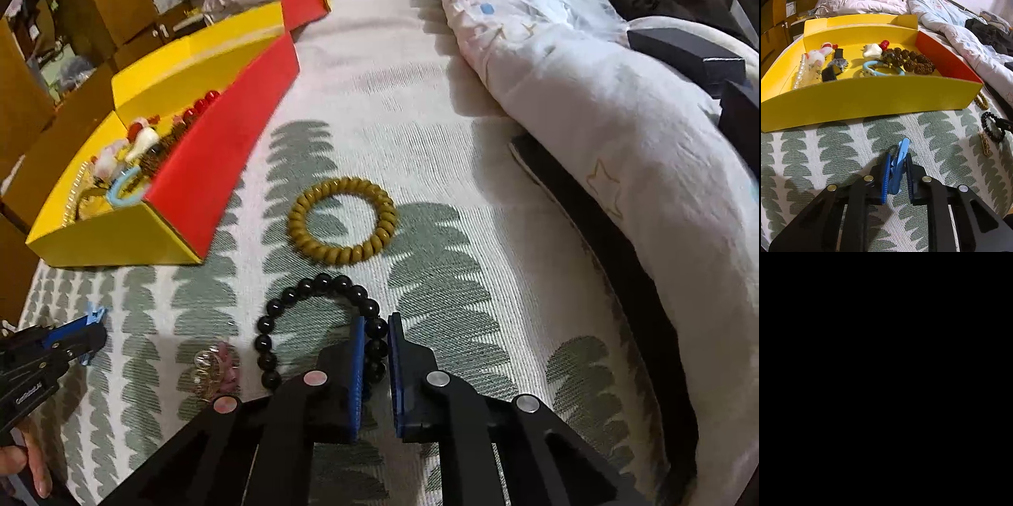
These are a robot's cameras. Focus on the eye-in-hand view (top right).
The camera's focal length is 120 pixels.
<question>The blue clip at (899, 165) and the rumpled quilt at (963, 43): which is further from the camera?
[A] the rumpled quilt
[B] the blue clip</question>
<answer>[A] the rumpled quilt</answer>
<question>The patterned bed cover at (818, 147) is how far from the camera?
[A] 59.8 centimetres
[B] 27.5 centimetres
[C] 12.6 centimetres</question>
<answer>[C] 12.6 centimetres</answer>
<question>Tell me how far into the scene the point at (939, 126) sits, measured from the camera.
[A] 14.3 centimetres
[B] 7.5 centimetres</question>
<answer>[A] 14.3 centimetres</answer>
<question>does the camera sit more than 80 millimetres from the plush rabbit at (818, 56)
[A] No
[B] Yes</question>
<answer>[B] Yes</answer>
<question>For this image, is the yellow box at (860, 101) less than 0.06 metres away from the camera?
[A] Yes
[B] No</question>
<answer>[B] No</answer>
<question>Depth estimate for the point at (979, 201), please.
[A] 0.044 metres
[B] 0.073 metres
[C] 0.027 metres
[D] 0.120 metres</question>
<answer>[A] 0.044 metres</answer>
